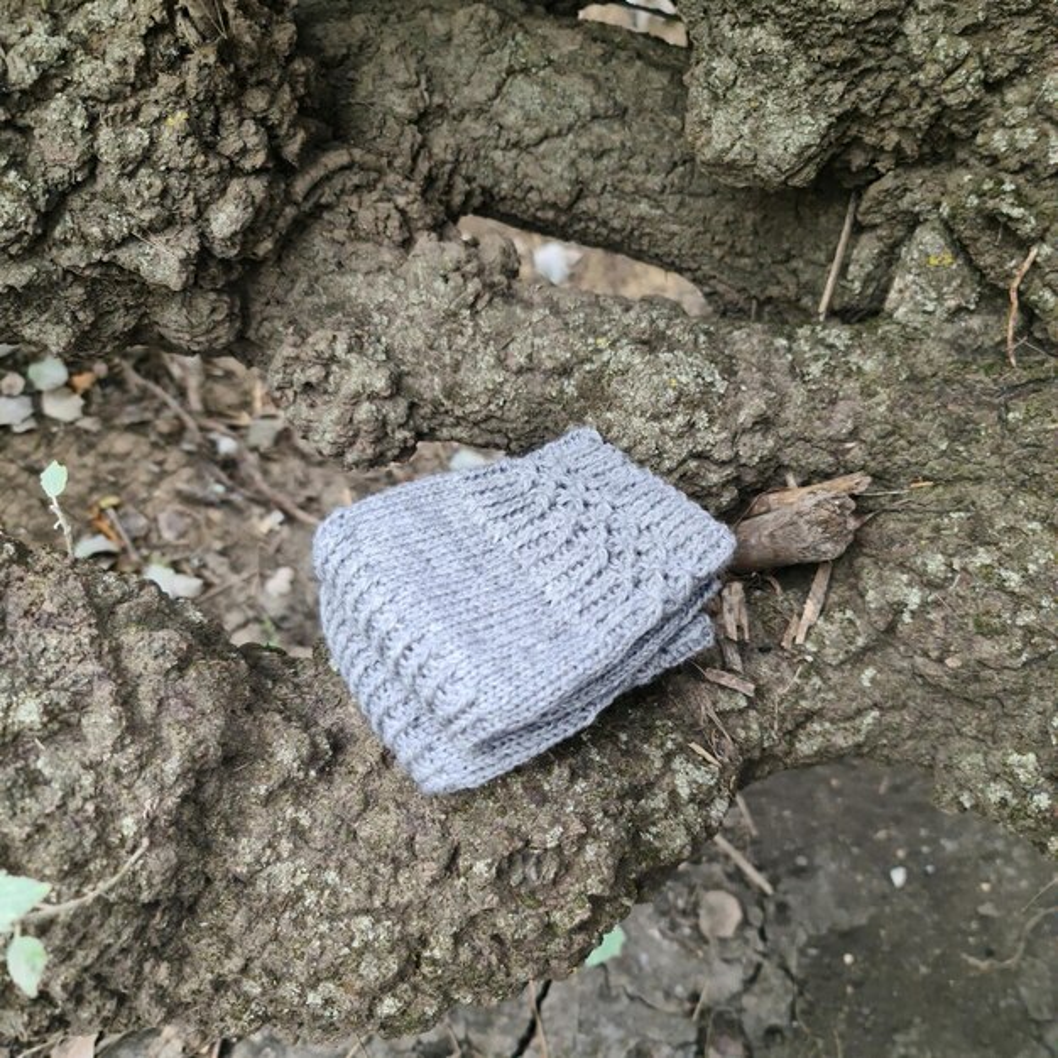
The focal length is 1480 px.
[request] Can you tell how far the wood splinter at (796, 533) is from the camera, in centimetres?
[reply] 48.6 cm
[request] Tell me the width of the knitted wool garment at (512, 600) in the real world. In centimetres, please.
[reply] 8.7 cm
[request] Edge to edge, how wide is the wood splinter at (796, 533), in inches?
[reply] 0.9 in
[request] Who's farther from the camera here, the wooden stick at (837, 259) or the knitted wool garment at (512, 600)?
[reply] the wooden stick
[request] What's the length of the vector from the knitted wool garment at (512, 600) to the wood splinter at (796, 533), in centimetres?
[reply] 10.1 cm
